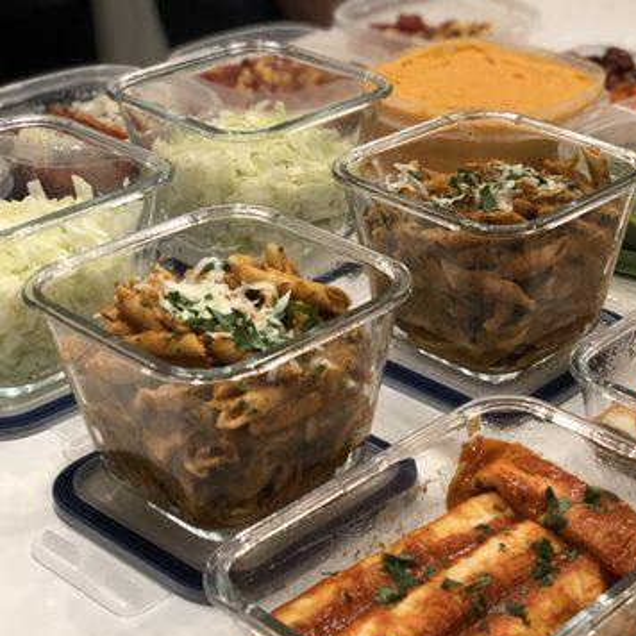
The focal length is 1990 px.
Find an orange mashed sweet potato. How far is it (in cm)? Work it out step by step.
Pixel: (486, 83)
Endpoints: (377, 70), (601, 86)
Apparent size = sqrt((601 - 377)^2 + (86 - 70)^2) = 225 px
True size: about 13.7 cm
Depth = focal length * true size / apparent size = 1990 * 13.7 / 225 = 121.2 cm
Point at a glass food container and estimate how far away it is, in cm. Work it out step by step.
Pixel: (236, 404)
Endpoints: (72, 383), (383, 361)
Apparent size = sqrt((383 - 72)^2 + (383 - 361)^2) = 312 px
True size: about 13.4 cm
Depth = focal length * true size / apparent size = 1990 * 13.4 / 312 = 85.5 cm
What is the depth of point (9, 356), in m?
0.953
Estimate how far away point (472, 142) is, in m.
1.044
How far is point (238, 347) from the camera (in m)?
0.849
